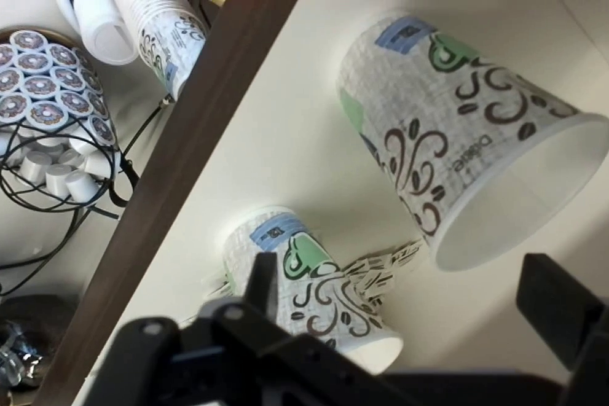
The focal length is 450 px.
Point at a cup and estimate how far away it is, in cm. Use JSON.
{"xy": [489, 152], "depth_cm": 16.1}
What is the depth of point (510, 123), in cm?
16.2
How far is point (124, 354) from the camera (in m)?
0.10
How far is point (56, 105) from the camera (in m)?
0.63
